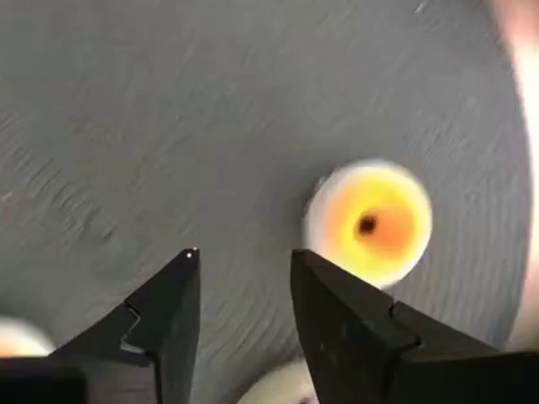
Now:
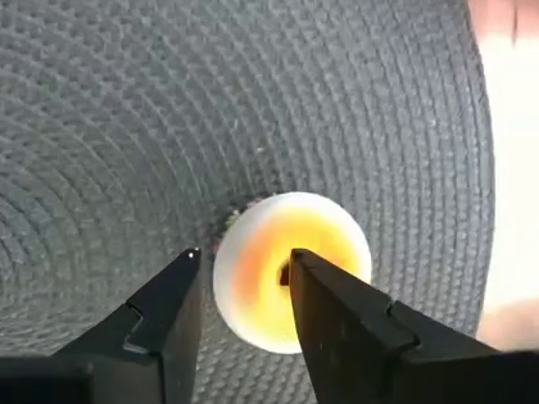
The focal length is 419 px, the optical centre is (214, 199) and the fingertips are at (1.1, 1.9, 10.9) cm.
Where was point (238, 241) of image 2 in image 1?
[322, 204]
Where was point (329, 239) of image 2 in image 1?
[394, 200]
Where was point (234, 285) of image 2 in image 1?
[321, 238]
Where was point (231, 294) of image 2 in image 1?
[320, 244]
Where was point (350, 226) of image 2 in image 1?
[413, 187]
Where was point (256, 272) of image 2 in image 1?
[337, 228]
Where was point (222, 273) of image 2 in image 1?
[312, 227]
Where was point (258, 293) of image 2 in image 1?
[340, 243]
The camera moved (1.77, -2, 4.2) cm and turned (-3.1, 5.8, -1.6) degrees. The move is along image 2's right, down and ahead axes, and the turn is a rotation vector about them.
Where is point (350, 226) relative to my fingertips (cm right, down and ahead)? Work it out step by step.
Match in image 1: (413, 187)
Lens distortion: small
Without the rotation = (413, 187) rotated by (3.1, -5.8, 1.6) degrees = (364, 170)
Parallax in y = 170 - 226 = -56 px
Pixels from centre = 170 - 199 = -29 px
Depth = (focal length × move down - pixels from centre × move ahead) / parallax = (419 × (-2) - (-29) × 4.2) / (-56) = (-838 - (-121.8)) / (-56) = -716.2 / (-56) = 12.8 cm
Right of the camera = (x - centre x) × depth / focal length = (350 - 214) × 12.8 / 419 = 4.2 cm
Down from the camera = (y - centre y) × depth / focal length = (226 - 199) × 12.8 / 419 = 0.8 cm
Offset = (right, down, depth) - fingertips = (4.2, 0.8, 12.8) - (1.1, 1.9, 10.9) = (3.1, -1.1, 1.9) cm
If I closed now, would that point be between the fingertips? no
